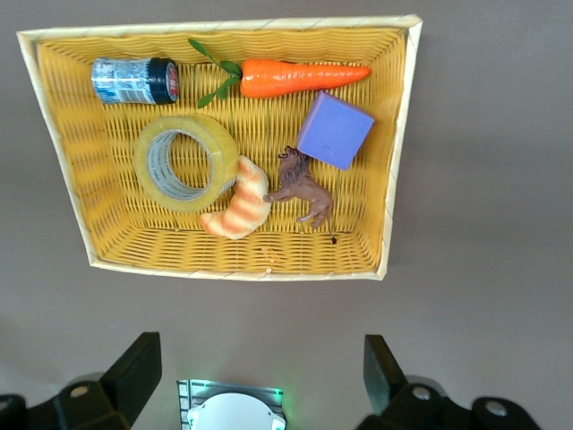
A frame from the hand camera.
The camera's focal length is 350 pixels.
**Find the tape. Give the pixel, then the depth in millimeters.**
(x=184, y=162), 451 mm

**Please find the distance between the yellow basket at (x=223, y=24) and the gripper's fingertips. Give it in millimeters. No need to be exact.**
roughly 293 mm

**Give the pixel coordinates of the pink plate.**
not visible

